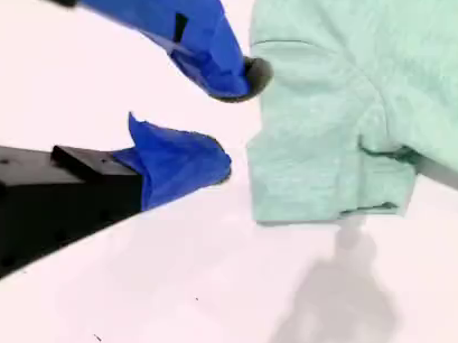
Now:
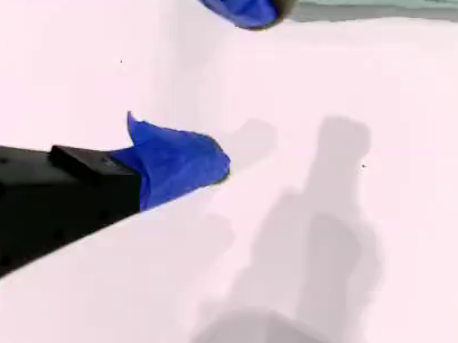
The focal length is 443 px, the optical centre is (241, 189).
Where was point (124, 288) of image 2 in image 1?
[428, 313]
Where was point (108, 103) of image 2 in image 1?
[442, 64]
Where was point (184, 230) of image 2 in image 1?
out of view
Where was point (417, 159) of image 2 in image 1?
out of view
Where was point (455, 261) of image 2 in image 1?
out of view
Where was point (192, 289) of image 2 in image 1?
out of view
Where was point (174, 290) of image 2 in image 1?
out of view
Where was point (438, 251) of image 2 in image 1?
out of view
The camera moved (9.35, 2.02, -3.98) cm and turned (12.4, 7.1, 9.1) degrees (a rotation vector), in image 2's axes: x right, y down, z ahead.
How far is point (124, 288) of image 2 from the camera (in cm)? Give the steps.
Same point in image 1: (428, 313)
Lens distortion: small
With the camera's turn undone = (428, 313) rotated by (-12.4, -7.1, -9.1) degrees = (403, 386)
Shift in x = 403 - 124 = 279 px
Pixels from centre = 403 - 241 = 162 px
Depth = (focal length · move right - pixels from centre · move ahead) / shift = (443 · 9.35 - 162 · (-3.98)) / 279 = (4142.05 - (-644.76)) / 279 = 4786.81 / 279 = 17.2 cm
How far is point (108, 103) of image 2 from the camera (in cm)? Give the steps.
Same point in image 1: (442, 64)
Lens distortion: small
With the camera's turn undone = (442, 64) rotated by (-12.4, -7.1, -9.1) degrees = (360, 143)
Shift in x = 360 - 108 = 252 px
Pixels from centre = 360 - 241 = 119 px
Depth = (focal length · move right - pixels from centre · move ahead) / shift = (443 · 9.35 - 119 · (-3.98)) / 252 = (4142.05 - (-473.62)) / 252 = 4615.67 / 252 = 18.3 cm
